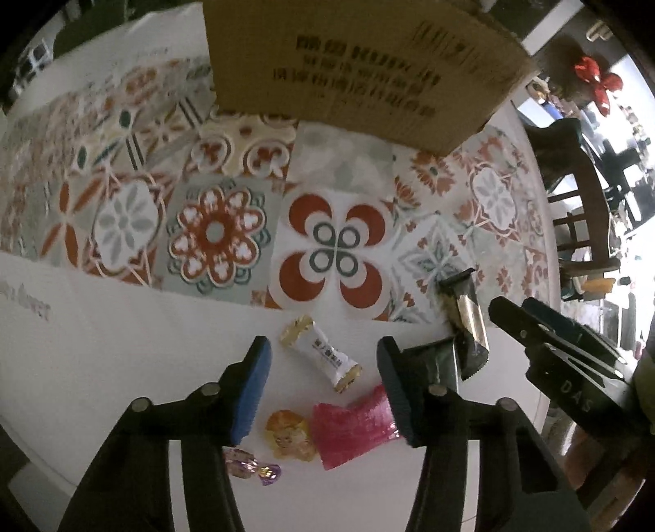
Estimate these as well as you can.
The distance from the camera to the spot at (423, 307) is 19.1 cm.
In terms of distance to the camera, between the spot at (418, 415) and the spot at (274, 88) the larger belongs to the spot at (274, 88).
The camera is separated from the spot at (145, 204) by 16.3 cm.
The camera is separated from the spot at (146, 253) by 15.9 cm.
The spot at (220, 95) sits 16.1 cm from the camera.
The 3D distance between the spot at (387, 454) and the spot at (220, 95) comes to 33.6 cm.
